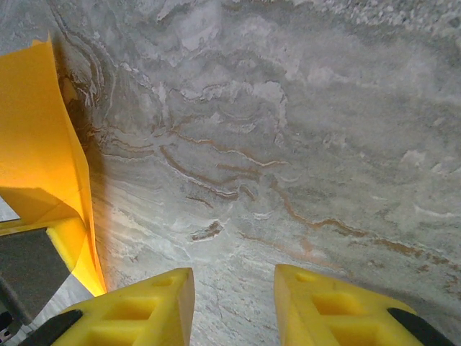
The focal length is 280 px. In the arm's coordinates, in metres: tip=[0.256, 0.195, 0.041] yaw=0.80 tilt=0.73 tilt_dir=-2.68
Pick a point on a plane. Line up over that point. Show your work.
Plane: at (36, 144)
Going straight down, the gripper lands at: (278, 248)
Error right in the picture ≈ -0.173 m
Error up in the picture ≈ 0.035 m
Picture right, in the arm's axes = (cos(yaw), sin(yaw)) = (cos(0.80), sin(0.80)) = (0.697, 0.717)
Picture up, in the arm's axes = (-sin(yaw), cos(yaw)) = (-0.717, 0.697)
Move = error right × picture right + error up × picture up = -0.173 × (0.697, 0.717) + 0.035 × (-0.717, 0.697) = (-0.146, -0.100) m
Target = tip + move = (0.256, 0.195) + (-0.146, -0.100) = (0.110, 0.095) m
Distance to move = √((-0.146)² + (-0.100)²) = 0.177 m
Lined up before moving (within 0.02 m)? 0.177 ≥ 0.02, so no
